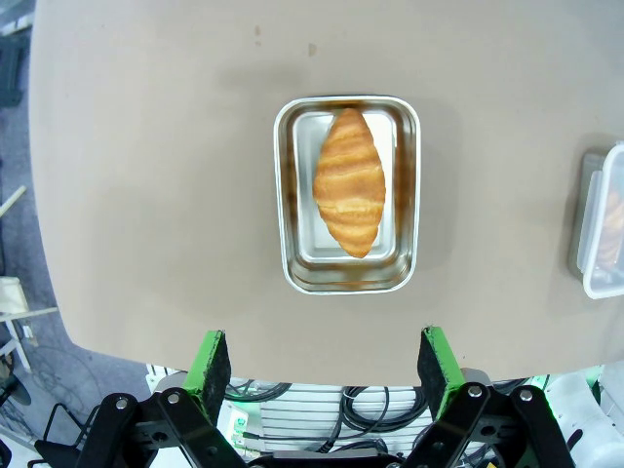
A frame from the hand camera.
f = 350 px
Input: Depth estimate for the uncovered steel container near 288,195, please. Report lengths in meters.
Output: Maybe 0.339 m.
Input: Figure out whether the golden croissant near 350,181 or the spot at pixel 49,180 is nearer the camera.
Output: The golden croissant near 350,181 is closer.
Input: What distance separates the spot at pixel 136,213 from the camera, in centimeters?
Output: Roughly 37.9 cm from the viewpoint.
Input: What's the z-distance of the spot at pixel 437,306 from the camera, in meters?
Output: Its depth is about 0.405 m.
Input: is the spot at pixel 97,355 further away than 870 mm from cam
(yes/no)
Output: yes
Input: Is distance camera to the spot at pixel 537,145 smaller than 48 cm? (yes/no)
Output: yes
